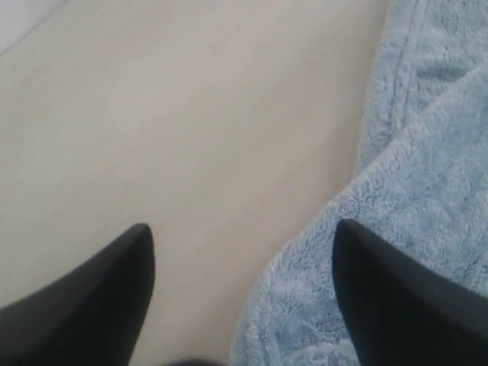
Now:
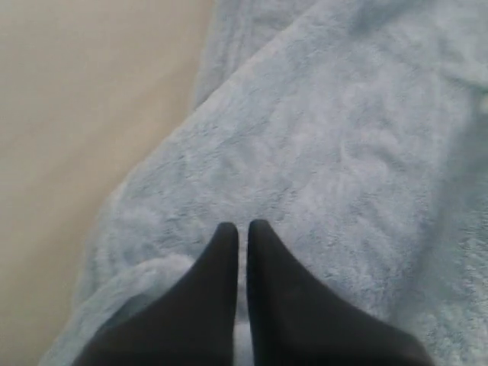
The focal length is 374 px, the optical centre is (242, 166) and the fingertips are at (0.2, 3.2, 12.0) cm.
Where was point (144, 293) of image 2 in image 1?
out of view
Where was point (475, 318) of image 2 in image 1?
out of view
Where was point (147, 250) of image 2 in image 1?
[304, 332]
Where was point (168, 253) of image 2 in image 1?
[331, 338]
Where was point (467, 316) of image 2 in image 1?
out of view
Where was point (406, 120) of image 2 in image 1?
out of view
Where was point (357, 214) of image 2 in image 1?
out of view
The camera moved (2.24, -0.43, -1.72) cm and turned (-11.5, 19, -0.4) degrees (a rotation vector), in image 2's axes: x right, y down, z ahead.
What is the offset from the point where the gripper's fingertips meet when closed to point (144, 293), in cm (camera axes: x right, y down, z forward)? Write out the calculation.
Match in image 1: out of view, so can't triangulate
Depth: about 19.8 cm
Right of the camera = (x - centre x) * depth / focal length = (144 - 242) * 19.8 / 374 = -5.2 cm
Down from the camera = (y - centre y) * depth / focal length = (293 - 166) * 19.8 / 374 = 6.7 cm
Offset = (right, down, depth) - fingertips = (-5.2, 6.7, 19.8) - (0.2, 3.2, 12.0) = (-5.4, 3.5, 7.8) cm
Would closing now pinch that exact spot? no
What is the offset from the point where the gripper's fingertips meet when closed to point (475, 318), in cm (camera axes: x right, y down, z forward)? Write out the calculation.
Match in image 1: out of view, so can't triangulate
Depth: about 22.0 cm
Right of the camera: about 13.5 cm
Down from the camera: about 8.9 cm
Offset = (right, down, depth) - fingertips = (13.5, 8.9, 22.0) - (0.2, 3.2, 12.0) = (13.3, 5.7, 10.0) cm
Would closing now pinch that exact spot? no
